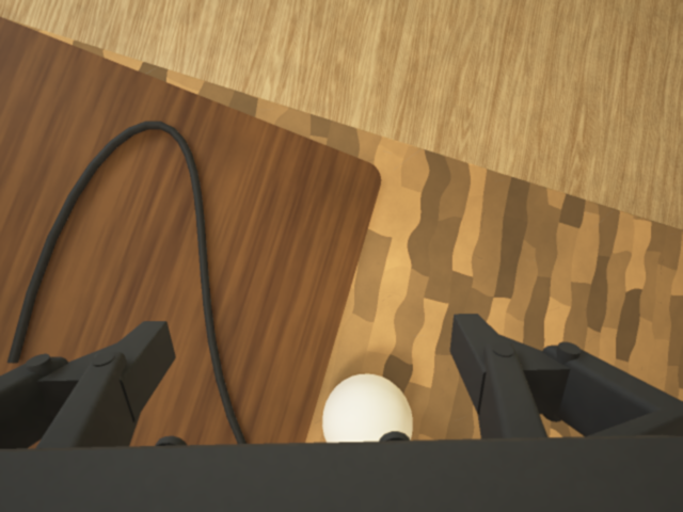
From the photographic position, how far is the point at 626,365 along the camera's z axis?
1.262 ft

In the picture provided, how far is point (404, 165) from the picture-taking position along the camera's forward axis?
33.2 cm

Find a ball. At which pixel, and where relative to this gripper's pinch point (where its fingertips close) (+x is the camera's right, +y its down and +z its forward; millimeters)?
(365,410), offset (25, 80, 143)

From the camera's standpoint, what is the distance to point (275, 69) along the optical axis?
3.703 ft

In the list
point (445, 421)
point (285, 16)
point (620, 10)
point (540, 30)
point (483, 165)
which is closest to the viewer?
point (445, 421)

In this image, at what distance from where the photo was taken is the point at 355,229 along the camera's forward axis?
31.7cm

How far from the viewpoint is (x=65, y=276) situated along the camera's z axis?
10.34 inches

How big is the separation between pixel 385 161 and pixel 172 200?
178 mm

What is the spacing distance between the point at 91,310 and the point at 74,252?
4.3 cm

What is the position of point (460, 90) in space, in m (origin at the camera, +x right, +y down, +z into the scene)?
(0.410, -0.572, 1.284)

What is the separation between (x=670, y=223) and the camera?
149.9 centimetres

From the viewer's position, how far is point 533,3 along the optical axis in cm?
137.4

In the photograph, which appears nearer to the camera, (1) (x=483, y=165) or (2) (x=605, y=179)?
(1) (x=483, y=165)

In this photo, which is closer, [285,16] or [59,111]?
[59,111]

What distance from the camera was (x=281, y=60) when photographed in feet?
3.720

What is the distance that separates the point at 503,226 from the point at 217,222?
0.259 metres

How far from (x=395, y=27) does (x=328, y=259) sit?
121.0 centimetres

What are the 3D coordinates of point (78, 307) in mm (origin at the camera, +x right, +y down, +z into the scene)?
(-186, 37, 264)
